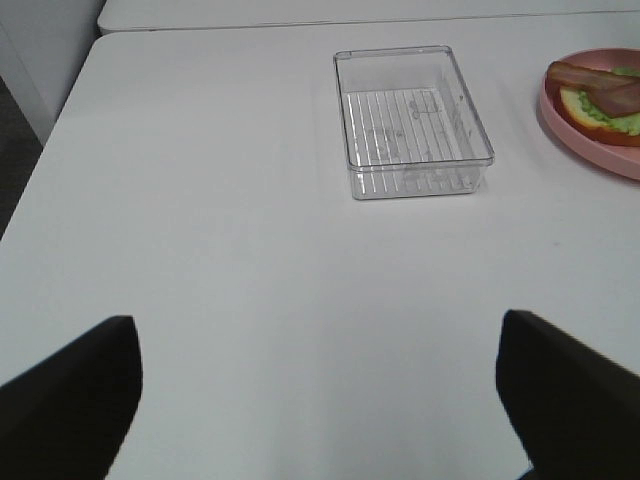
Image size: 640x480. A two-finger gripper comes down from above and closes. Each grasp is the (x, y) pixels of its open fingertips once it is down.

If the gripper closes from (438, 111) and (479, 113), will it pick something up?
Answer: Yes

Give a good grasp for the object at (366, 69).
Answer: [[432, 99], [480, 110]]

